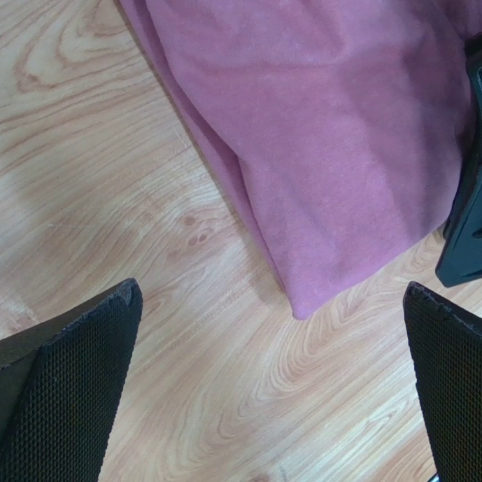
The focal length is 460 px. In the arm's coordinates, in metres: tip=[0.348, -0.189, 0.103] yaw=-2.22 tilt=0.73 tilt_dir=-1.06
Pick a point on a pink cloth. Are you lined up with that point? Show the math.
Pink cloth: pixel (311, 64)
Spot straight below the gripper: (209, 233)
Offset right in the image ≈ 0.053 m
Offset up in the image ≈ 0.087 m
Image right, in the arm's axes = (cos(yaw), sin(yaw)) = (cos(-2.22), sin(-2.22)) = (-0.605, -0.797)
Image up, in the arm's axes = (-sin(yaw), cos(yaw)) = (0.797, -0.605)
Move = offset right · image right + offset up · image up = 0.053 · (-0.605, -0.797) + 0.087 · (0.797, -0.605) = (0.037, -0.095) m
New position = tip + move = (0.348, -0.189) + (0.037, -0.095) = (0.385, -0.284) m
Length of the move = √(0.037² + (-0.095)²) = 0.102 m
Lined up (within 0.02 m)? 0.102 ≥ 0.02, so no
